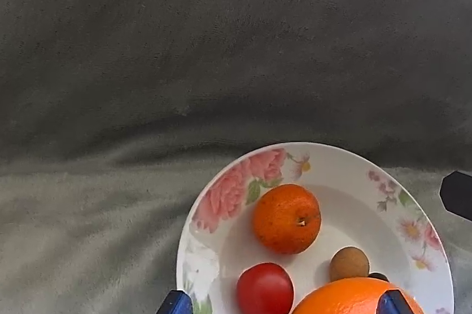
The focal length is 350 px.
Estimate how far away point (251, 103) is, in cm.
22.2
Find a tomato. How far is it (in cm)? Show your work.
Position in the image: (265, 292)
Opposite edges: (236, 293), (293, 293)
Span in the image = 293 - 236 = 57 px
Real span ≈ 3.1 cm
Depth = focal length · real span / span in the image = 350 · 3.1 / 57 = 19.0 cm
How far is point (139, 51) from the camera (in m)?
0.166
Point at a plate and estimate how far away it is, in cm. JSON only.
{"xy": [368, 211], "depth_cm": 24.2}
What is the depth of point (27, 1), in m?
0.112
